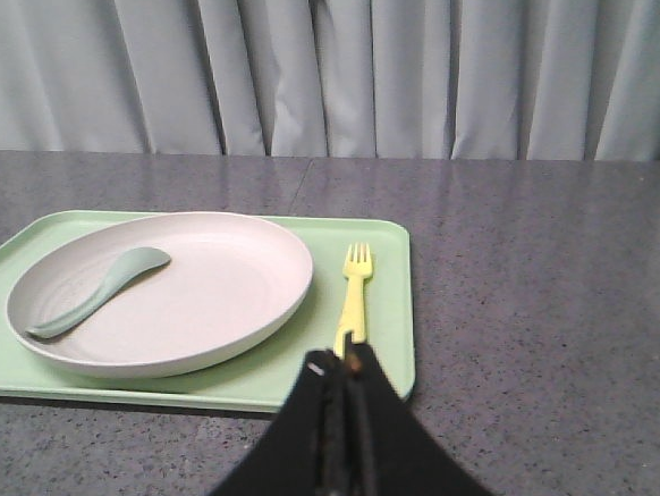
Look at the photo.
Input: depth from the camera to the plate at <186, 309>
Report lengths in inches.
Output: Close to 17.3 in.
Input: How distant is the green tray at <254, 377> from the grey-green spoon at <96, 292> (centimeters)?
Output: Around 16.5 cm, point to point.
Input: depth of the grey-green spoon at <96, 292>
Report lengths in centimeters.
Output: I'd estimate 45.1 cm.
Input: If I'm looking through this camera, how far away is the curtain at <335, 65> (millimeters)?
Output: 740 mm.
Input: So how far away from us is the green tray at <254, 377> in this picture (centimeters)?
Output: Depth: 37.3 cm.
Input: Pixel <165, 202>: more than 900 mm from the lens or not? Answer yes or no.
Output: No
